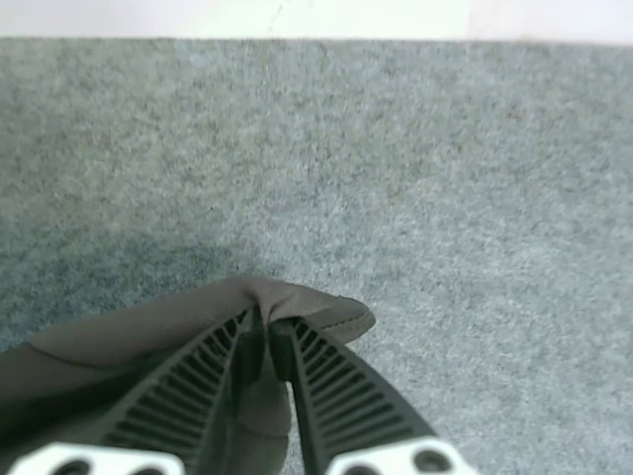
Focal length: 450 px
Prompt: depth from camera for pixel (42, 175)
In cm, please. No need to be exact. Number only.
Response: 24

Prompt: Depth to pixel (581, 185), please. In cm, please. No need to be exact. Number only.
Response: 27

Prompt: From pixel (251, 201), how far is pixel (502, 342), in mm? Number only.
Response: 152

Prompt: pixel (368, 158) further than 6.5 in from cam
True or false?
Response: true

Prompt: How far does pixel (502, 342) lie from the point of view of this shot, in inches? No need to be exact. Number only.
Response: 9

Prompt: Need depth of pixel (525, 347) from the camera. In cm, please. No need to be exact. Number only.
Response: 23

